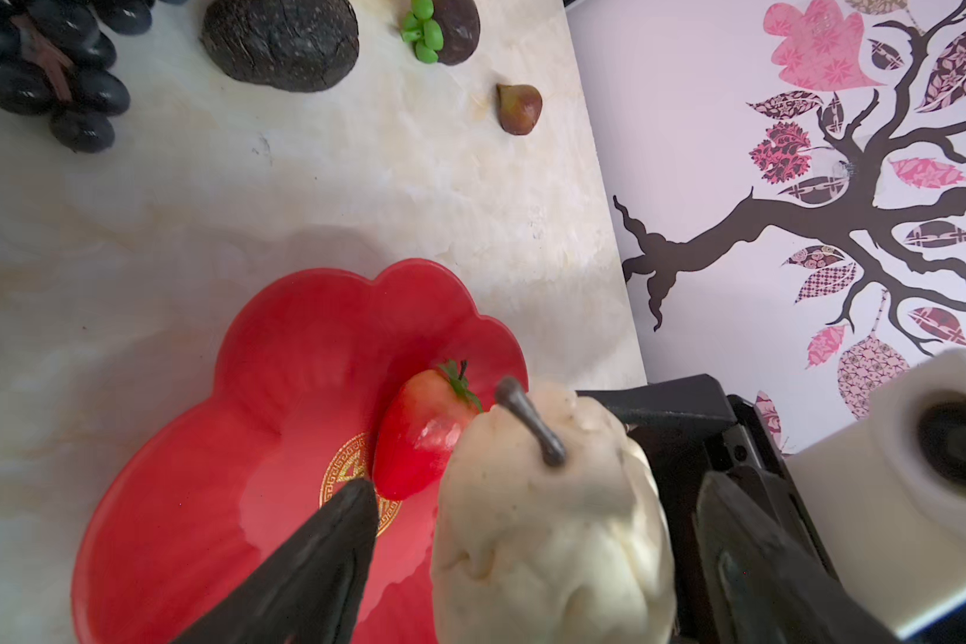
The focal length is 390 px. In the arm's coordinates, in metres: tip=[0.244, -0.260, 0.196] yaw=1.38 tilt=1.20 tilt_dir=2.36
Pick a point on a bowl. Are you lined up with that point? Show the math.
Bowl: pixel (209, 459)
Going straight down, the gripper lands at: (235, 484)
Offset right in the image ≈ -0.019 m
Offset up in the image ≈ 0.010 m
Image right, in the arm's axes = (cos(yaw), sin(yaw)) = (cos(1.38), sin(1.38)) = (0.190, 0.982)
Image up, in the arm's axes = (-sin(yaw), cos(yaw)) = (-0.982, 0.190)
Move = offset right × image right + offset up × image up = -0.019 × (0.190, 0.982) + 0.010 × (-0.982, 0.190) = (-0.013, -0.017) m
Target = tip + move = (0.244, -0.260) + (-0.013, -0.017) = (0.231, -0.277) m
Distance to move = √((-0.013)² + (-0.017)²) = 0.021 m
Lined up (within 0.02 m)? 0.021 ≥ 0.02, so no
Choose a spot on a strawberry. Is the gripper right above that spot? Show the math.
Strawberry: pixel (422, 434)
Going straight down, the gripper lands at: (235, 484)
Offset right in the image ≈ 0.081 m
Offset up in the image ≈ 0.024 m
Image right, in the arm's axes = (cos(yaw), sin(yaw)) = (cos(1.38), sin(1.38)) = (0.190, 0.982)
Image up, in the arm's axes = (-sin(yaw), cos(yaw)) = (-0.982, 0.190)
Move = offset right × image right + offset up × image up = 0.081 × (0.190, 0.982) + 0.024 × (-0.982, 0.190) = (-0.008, 0.084) m
Target = tip + move = (0.244, -0.260) + (-0.008, 0.084) = (0.236, -0.176) m
Distance to move = √((-0.008)² + 0.084²) = 0.084 m
Lined up (within 0.02 m)? 0.084 ≥ 0.02, so no
